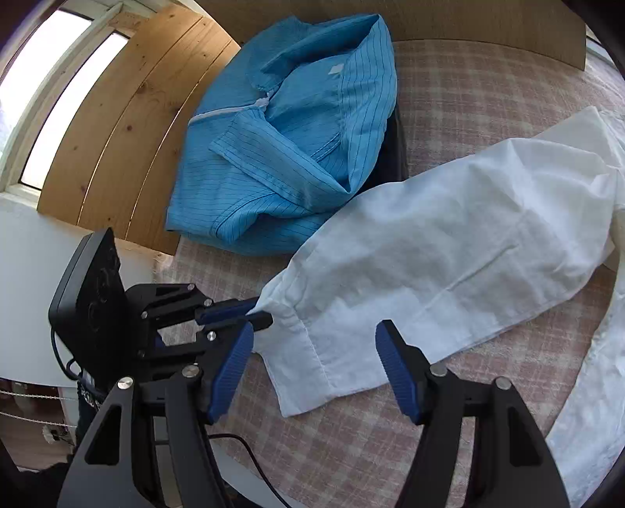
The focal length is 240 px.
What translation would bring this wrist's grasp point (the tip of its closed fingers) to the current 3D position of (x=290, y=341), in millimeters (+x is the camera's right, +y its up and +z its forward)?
(-20, -31, 59)

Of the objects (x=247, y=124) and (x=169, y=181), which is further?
(x=169, y=181)

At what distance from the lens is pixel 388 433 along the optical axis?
14.3 centimetres

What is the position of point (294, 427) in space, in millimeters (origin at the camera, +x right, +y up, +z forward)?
(-17, -157, 183)

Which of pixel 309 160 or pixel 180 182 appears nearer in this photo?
pixel 309 160

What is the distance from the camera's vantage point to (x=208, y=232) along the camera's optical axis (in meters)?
0.189

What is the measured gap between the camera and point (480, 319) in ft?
0.410

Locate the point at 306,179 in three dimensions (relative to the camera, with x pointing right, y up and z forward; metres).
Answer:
(-0.004, 0.048, 0.141)

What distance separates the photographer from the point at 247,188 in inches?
6.58

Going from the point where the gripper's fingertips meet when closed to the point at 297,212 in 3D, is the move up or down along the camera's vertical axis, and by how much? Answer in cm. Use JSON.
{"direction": "up", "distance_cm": 6.8}

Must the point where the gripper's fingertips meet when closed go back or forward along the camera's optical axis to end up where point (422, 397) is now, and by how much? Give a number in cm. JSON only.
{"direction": "back", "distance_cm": 6.5}

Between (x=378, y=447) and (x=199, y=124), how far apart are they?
369 millimetres

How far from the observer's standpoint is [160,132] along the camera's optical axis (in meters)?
0.276

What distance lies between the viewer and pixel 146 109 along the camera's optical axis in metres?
0.243

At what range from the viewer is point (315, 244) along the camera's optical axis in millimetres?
162

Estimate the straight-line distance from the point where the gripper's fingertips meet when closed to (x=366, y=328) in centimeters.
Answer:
4.7

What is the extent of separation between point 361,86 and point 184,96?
0.328 metres

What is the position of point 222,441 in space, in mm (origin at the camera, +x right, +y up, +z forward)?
(-114, -231, 224)

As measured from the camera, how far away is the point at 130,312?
0.130 meters

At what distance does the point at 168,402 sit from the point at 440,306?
15.4cm

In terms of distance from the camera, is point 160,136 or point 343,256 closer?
point 343,256

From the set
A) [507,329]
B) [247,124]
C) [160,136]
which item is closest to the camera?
[507,329]

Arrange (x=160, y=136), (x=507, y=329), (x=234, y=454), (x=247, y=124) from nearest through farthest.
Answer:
(x=507, y=329)
(x=247, y=124)
(x=234, y=454)
(x=160, y=136)

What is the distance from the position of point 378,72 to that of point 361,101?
27 millimetres

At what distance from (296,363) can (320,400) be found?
0.123 ft

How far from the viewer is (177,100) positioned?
27.7cm

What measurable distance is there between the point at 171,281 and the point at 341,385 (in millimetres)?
302
